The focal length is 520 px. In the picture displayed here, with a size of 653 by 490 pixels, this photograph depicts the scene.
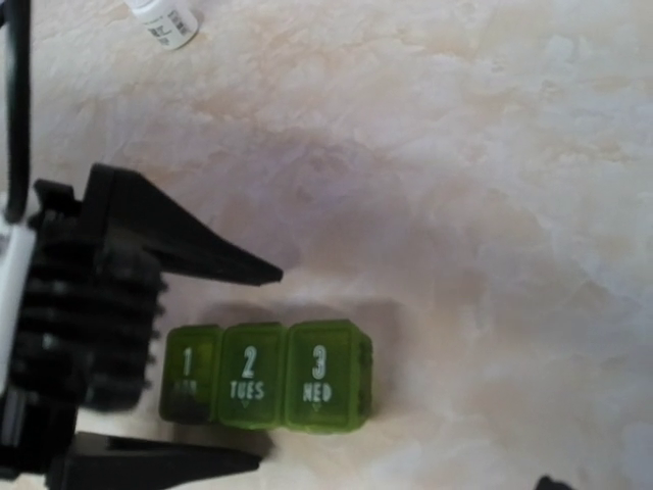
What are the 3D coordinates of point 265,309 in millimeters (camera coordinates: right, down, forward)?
(-25, 29, 235)

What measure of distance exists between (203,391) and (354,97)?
165 mm

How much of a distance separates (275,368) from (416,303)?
0.062 m

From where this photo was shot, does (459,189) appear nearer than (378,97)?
Yes

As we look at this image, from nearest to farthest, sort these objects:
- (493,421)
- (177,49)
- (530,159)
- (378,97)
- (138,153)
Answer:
(493,421) < (530,159) < (378,97) < (138,153) < (177,49)

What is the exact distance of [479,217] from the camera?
213 mm

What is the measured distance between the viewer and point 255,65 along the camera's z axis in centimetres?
31.3

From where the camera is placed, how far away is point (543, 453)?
16.6cm

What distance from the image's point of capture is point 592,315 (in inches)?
7.02

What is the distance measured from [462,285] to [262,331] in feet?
0.267

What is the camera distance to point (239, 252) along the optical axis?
0.668ft

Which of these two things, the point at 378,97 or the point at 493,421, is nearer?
the point at 493,421

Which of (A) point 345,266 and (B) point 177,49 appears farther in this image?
(B) point 177,49

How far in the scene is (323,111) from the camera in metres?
0.273

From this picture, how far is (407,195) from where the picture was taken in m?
0.231

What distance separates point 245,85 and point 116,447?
21.7 centimetres

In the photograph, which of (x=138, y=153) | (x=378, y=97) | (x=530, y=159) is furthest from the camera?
(x=138, y=153)

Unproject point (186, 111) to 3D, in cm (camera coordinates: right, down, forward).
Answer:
(-8.6, -8.6, 32.2)

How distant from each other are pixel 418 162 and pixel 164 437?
17.3 cm

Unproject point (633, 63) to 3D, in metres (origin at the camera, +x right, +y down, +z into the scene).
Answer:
(0.144, -0.084, 0.212)

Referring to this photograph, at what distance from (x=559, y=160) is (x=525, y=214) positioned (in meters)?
0.029

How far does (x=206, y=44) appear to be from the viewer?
0.345 meters

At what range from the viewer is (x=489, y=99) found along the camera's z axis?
23.5 centimetres
